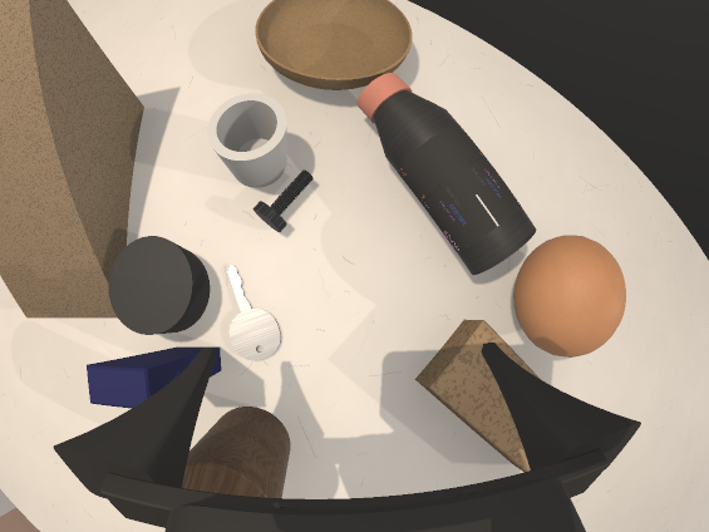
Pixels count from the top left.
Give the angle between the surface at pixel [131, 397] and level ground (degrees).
0°

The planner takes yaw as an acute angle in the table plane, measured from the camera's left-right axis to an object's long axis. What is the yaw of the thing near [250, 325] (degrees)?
69°

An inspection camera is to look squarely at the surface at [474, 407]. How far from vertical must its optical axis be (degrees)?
0°

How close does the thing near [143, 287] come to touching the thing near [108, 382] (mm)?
8 millimetres

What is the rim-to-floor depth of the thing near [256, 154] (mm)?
35 millimetres

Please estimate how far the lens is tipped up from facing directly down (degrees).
11°

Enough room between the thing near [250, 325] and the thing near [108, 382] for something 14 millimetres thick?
no

